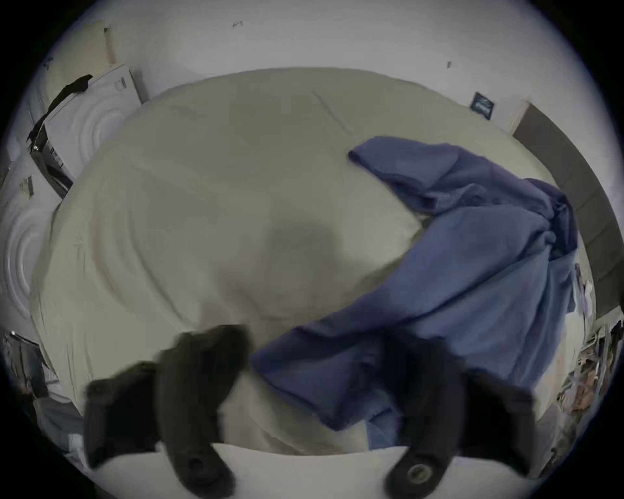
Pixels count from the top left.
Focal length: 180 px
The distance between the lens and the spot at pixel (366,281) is 114 millimetres.
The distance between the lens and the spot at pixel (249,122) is 201 millimetres.
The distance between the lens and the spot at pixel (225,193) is 142 millimetres.
